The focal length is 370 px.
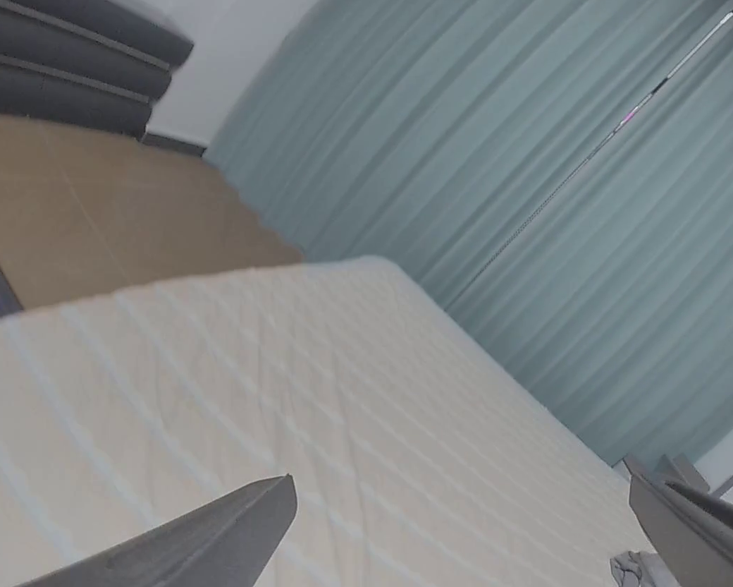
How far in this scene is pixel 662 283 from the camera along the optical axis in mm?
1364

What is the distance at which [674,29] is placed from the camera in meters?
1.136

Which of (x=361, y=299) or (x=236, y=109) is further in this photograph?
(x=236, y=109)

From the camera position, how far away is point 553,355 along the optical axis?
5.278 ft

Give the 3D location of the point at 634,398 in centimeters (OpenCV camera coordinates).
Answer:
(134.4, 54.6, 148.7)

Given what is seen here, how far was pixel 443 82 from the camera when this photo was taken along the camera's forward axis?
5.247 feet

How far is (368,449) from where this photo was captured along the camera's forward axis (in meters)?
0.546

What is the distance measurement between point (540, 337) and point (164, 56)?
223.8 cm

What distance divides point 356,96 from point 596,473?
2.039m

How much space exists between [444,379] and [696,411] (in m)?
1.642

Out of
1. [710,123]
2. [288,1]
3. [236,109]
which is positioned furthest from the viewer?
[236,109]

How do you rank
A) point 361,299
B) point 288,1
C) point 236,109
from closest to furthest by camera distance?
point 361,299, point 288,1, point 236,109

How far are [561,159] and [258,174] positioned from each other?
1592mm

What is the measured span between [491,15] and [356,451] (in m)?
1.946

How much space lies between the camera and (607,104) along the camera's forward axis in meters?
1.338

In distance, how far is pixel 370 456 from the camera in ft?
1.755

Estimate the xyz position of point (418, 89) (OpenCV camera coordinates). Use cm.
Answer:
(21.2, -99.7, 164.8)

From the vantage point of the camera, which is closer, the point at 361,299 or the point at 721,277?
the point at 361,299

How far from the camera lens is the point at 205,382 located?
17.85 inches

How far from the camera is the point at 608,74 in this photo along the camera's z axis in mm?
1311

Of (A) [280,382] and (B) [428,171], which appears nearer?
(A) [280,382]

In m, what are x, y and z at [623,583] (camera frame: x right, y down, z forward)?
(0.554, 0.691, 0.560)

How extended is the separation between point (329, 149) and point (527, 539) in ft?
6.040
